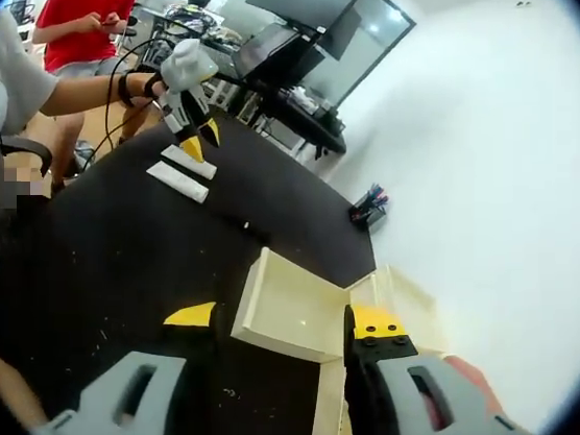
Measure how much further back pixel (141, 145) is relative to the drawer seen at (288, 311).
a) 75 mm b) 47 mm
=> b)
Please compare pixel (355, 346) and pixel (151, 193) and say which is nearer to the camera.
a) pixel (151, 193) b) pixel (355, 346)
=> b)
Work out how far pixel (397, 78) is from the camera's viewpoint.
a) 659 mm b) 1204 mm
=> b)
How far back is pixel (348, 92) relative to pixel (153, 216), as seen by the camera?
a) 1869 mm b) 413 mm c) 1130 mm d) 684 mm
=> a)
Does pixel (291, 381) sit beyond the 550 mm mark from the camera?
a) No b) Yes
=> a)
